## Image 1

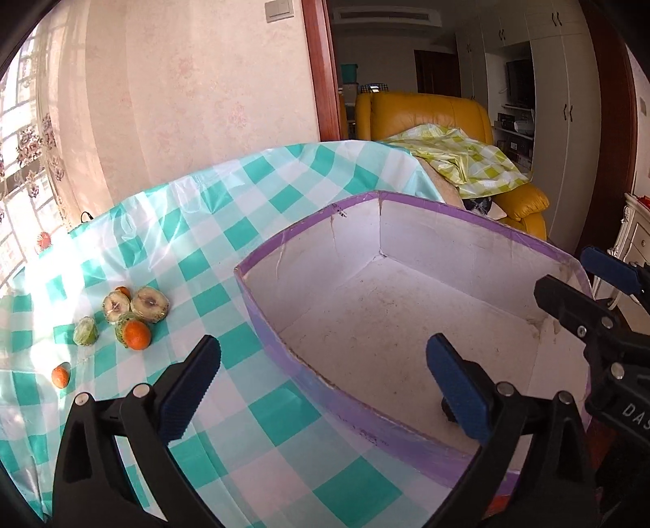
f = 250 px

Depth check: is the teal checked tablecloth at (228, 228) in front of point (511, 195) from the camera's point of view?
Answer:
Yes
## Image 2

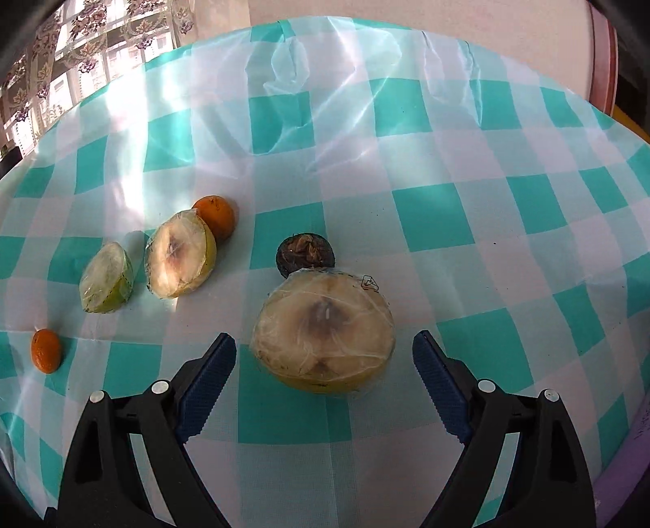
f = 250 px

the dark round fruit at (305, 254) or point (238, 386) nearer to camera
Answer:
point (238, 386)
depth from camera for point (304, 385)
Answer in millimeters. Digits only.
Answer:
95
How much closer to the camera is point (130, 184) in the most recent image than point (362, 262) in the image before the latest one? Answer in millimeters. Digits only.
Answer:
208
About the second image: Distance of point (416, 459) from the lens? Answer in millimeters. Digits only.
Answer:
87
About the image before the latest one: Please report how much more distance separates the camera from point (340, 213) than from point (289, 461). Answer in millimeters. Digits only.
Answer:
150
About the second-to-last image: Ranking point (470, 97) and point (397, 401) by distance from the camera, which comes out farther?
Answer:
point (470, 97)
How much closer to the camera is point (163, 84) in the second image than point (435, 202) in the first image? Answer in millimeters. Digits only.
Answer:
150
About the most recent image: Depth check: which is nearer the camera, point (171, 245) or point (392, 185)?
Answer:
point (171, 245)
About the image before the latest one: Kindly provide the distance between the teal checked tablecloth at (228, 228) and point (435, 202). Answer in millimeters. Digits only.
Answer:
384
